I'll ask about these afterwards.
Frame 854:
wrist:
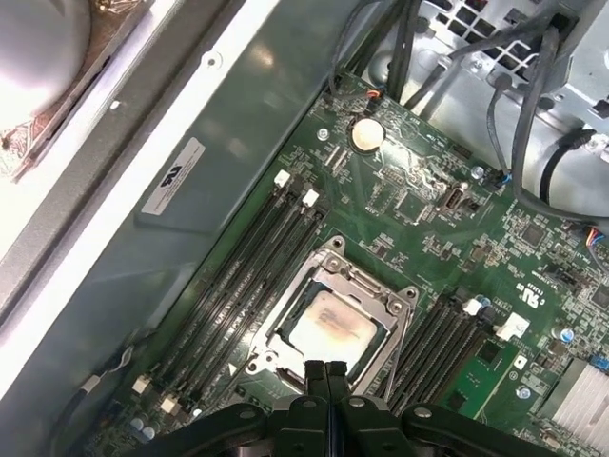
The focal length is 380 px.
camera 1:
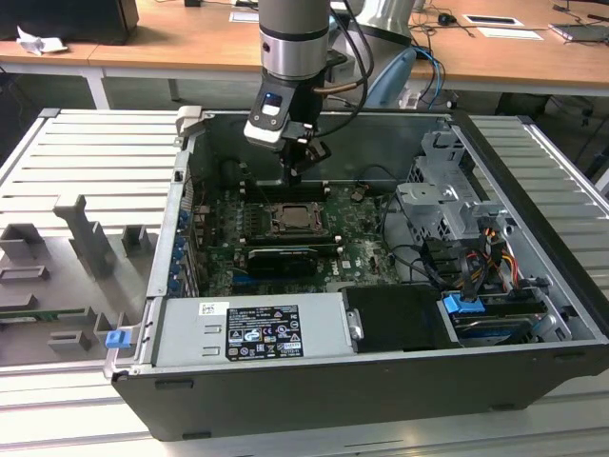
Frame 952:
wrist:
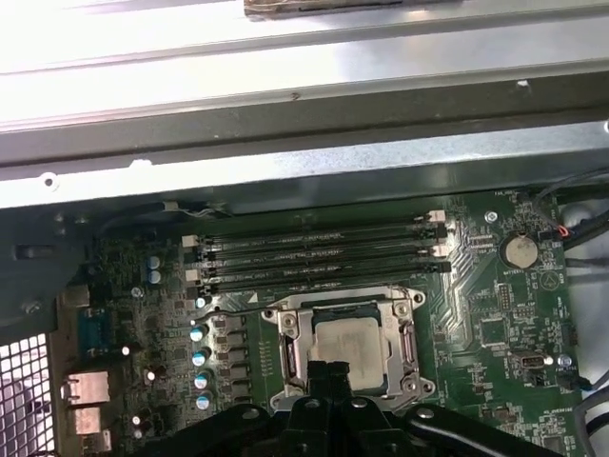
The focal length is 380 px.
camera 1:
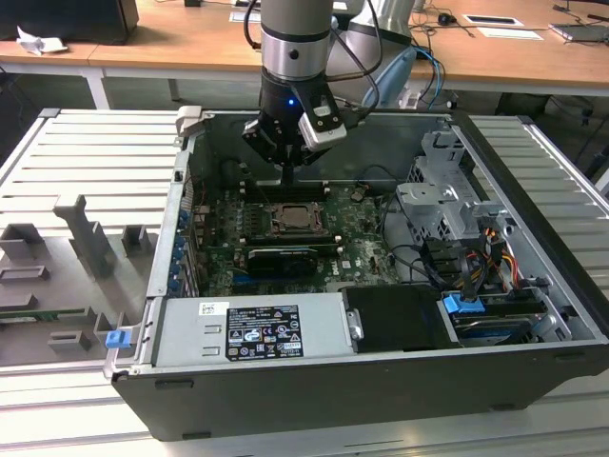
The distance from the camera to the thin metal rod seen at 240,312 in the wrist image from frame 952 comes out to 9.2 inches.
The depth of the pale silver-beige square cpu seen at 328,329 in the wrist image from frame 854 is 9.0 inches.
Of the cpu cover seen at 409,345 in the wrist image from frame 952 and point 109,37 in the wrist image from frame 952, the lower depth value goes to the cpu cover seen at 409,345 in the wrist image from frame 952.
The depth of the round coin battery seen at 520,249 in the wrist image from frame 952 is 9.1 inches.
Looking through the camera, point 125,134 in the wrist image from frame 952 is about 3.6 inches away.
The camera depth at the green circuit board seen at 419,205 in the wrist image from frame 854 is 9.4 inches.
